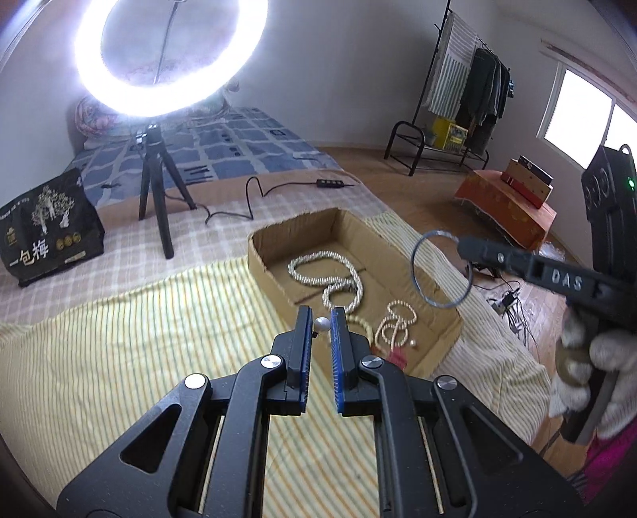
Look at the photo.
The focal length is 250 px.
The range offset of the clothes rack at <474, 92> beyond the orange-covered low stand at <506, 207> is 0.27 metres.
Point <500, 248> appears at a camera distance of 0.14 metres.
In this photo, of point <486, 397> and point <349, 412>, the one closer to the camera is point <349, 412>.
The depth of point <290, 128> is 1.62 metres.
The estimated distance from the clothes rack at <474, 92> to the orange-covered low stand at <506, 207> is 1.17 metres.
